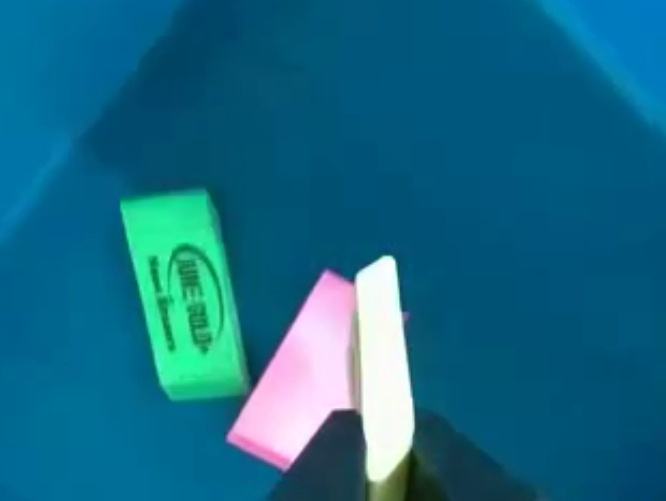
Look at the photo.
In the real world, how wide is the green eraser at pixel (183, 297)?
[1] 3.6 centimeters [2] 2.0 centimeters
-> [2] 2.0 centimeters
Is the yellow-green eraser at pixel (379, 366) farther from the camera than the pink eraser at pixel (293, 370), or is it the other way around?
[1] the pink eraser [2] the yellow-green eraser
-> [1] the pink eraser
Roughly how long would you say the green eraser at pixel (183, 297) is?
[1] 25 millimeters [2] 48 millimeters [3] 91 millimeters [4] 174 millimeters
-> [2] 48 millimeters
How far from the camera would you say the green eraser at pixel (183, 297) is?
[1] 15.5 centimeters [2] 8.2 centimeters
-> [1] 15.5 centimeters
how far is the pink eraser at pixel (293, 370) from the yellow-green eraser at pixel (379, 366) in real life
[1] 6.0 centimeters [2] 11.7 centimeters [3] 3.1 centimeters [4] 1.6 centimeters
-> [1] 6.0 centimeters
